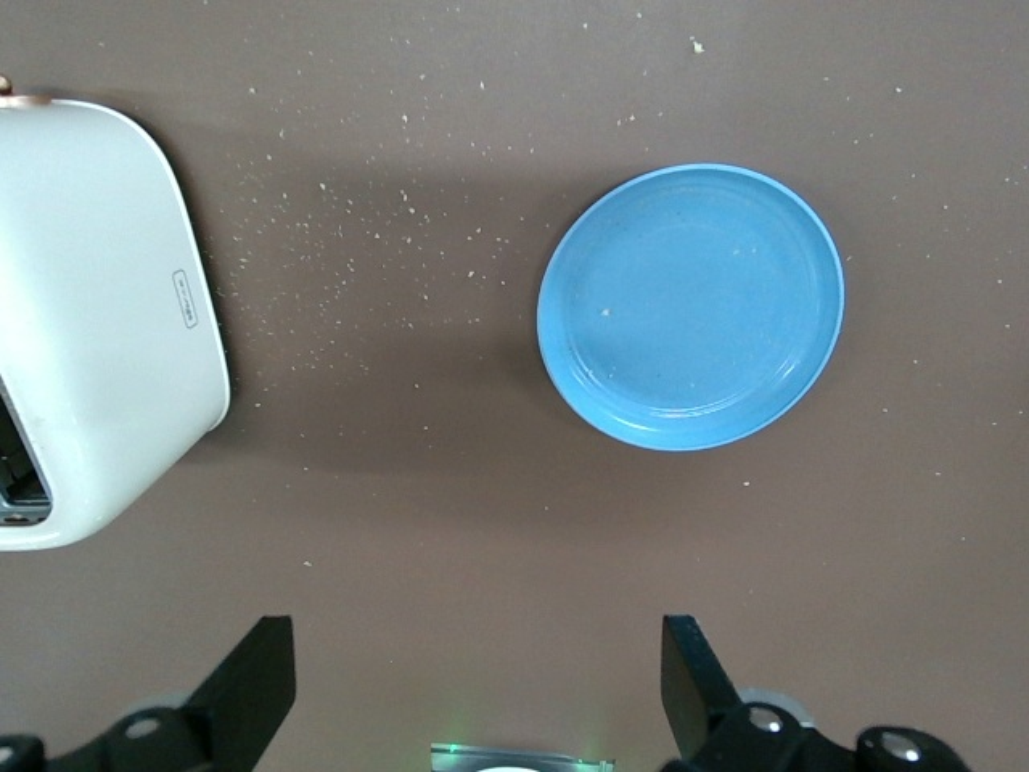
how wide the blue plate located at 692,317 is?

~7.7in

